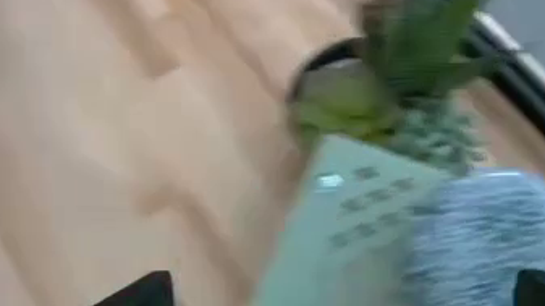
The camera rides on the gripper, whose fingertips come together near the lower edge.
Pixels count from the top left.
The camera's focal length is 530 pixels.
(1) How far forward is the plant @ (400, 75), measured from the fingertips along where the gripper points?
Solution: 7.9 inches
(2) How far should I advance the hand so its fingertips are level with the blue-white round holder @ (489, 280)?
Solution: 3.0 inches
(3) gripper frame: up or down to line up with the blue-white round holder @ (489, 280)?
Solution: down
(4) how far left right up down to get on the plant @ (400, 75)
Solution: 1.5 inches to the right, 0.9 inches up
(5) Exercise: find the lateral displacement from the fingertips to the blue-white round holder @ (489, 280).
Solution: 2.2 inches to the right
